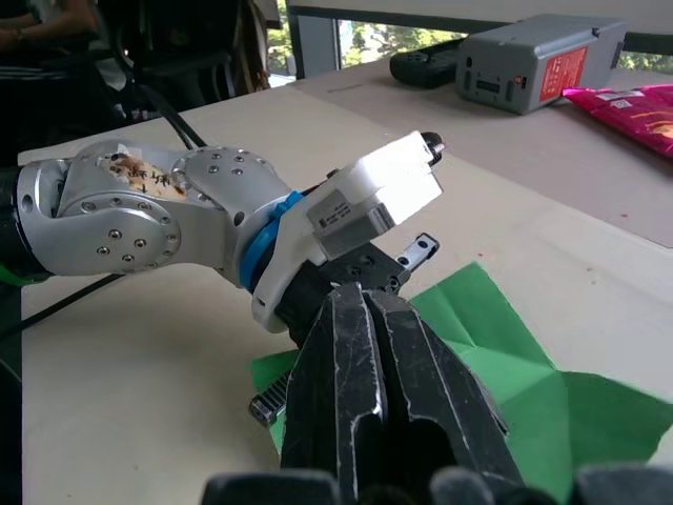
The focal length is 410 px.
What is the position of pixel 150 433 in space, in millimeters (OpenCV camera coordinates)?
(-95, 94, 209)

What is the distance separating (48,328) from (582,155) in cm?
46.5

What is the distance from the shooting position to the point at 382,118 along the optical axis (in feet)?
1.67

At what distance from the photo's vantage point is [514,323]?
22.4 centimetres

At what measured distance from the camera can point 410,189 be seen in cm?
13.9

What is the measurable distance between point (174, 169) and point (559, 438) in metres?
0.22

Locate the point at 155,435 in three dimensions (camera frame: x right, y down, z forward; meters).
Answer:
(-0.092, 0.094, 0.208)

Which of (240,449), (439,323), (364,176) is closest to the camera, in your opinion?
(364,176)

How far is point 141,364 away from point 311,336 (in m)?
0.21

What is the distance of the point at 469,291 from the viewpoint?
244 mm

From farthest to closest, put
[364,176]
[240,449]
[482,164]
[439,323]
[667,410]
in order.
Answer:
[482,164] > [439,323] > [240,449] > [667,410] > [364,176]

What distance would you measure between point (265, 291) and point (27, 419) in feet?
0.54

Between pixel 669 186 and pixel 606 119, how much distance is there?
4.62 inches

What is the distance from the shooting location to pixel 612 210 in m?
0.31

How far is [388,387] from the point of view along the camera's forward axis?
0.209 ft

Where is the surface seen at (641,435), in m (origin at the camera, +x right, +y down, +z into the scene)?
(0.127, 0.076, 0.167)

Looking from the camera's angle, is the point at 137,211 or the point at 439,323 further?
the point at 439,323

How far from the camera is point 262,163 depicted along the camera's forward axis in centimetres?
21.5

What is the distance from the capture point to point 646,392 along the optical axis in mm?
174

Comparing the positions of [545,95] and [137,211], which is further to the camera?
[545,95]

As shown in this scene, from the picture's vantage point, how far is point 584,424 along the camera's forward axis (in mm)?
181

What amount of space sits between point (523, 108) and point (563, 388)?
0.37m

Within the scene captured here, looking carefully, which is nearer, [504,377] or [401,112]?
[504,377]
